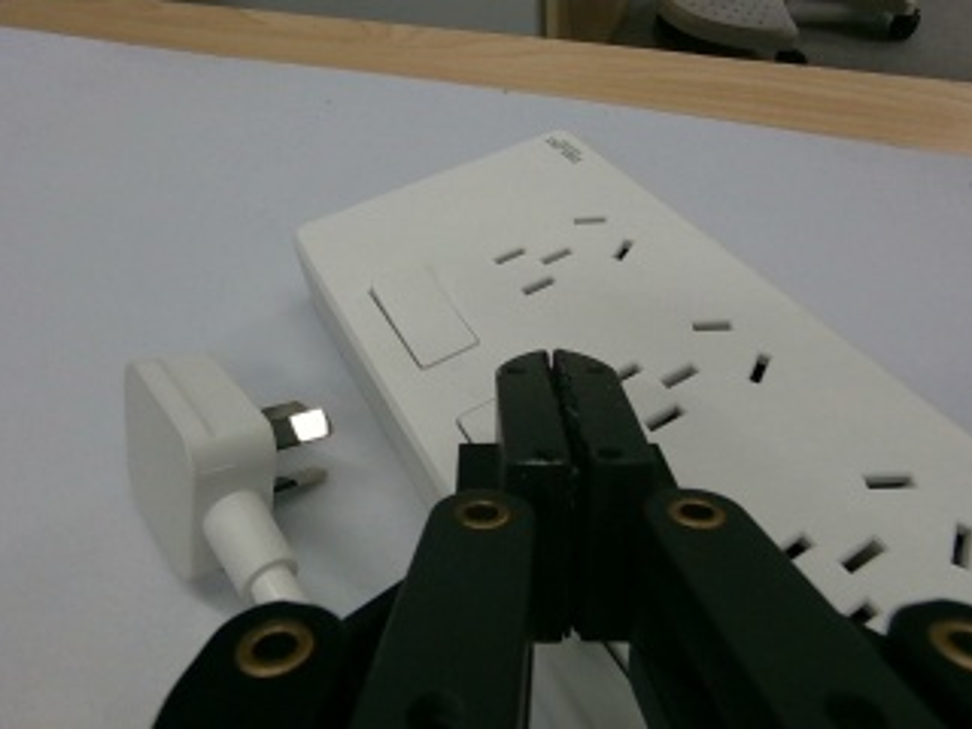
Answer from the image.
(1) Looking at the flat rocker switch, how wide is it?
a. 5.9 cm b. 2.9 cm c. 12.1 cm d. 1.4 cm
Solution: d
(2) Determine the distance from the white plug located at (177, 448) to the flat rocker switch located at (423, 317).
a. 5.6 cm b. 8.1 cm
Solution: a
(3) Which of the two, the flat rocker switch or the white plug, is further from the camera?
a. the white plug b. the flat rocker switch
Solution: b
